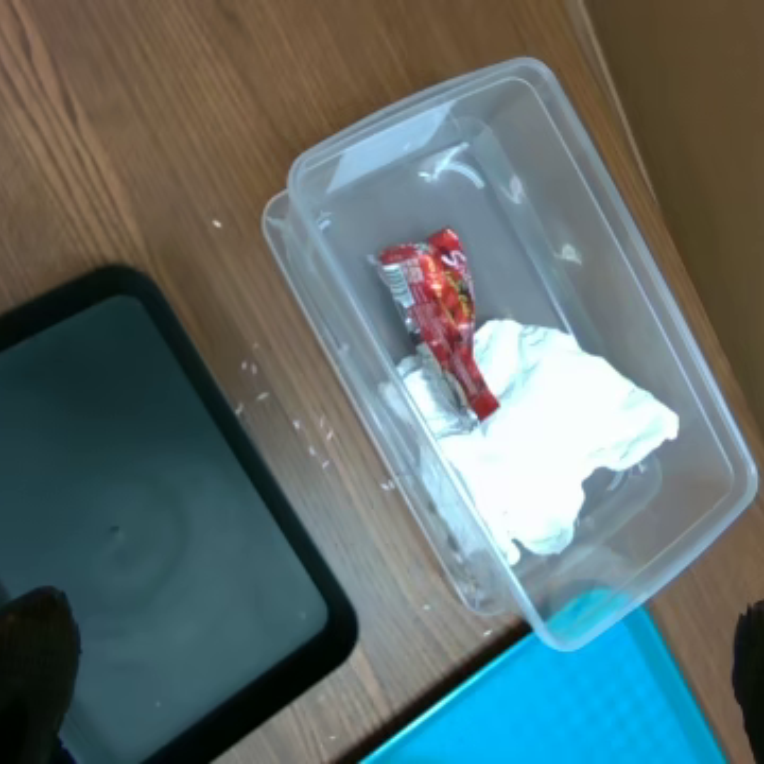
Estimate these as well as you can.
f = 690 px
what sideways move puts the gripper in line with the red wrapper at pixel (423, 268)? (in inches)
right: 0.3 inches
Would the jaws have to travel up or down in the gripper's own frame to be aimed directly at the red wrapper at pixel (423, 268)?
down
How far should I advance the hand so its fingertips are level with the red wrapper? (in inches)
approximately 15.0 inches
